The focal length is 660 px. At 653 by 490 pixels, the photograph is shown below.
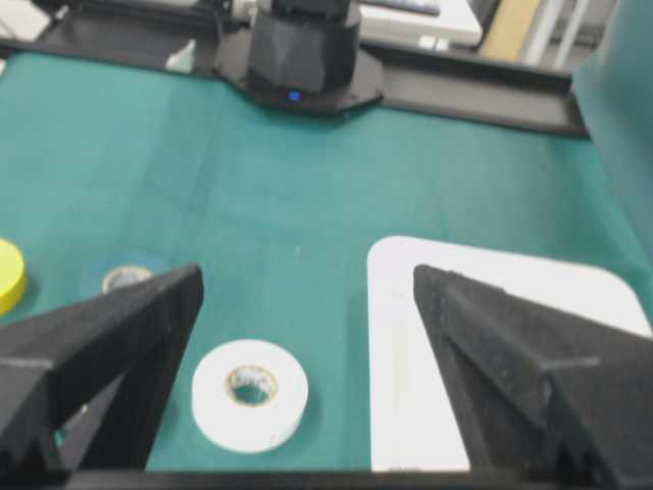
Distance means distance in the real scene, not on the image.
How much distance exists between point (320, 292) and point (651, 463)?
0.455 m

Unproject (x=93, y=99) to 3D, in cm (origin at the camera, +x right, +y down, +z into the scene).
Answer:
(-23.8, -16.0, 68.6)

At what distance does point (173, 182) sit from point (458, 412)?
514 mm

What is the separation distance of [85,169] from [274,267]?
0.203m

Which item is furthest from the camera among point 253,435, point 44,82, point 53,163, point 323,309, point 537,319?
point 44,82

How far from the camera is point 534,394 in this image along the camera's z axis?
0.296ft

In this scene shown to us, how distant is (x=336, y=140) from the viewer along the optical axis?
711mm

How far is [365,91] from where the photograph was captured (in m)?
0.761

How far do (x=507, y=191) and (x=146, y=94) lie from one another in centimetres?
39.8

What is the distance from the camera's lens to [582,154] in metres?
0.785

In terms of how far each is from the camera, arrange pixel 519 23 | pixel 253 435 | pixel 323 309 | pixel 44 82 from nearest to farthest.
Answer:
pixel 253 435 → pixel 323 309 → pixel 44 82 → pixel 519 23

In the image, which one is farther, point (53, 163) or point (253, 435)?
point (53, 163)

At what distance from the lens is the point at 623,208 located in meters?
0.700

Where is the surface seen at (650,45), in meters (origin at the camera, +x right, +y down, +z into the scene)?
(0.345, -0.220, 0.697)

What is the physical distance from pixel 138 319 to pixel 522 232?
0.576 metres

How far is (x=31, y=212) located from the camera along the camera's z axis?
541 mm

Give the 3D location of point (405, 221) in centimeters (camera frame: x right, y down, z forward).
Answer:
(7.8, -3.1, 62.3)

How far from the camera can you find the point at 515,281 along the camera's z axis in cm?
54.9

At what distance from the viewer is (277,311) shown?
50.6 cm

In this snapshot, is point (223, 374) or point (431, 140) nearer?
point (223, 374)

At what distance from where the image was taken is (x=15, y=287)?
0.464 m

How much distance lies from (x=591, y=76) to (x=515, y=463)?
2.748 ft

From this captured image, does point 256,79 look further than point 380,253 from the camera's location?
Yes
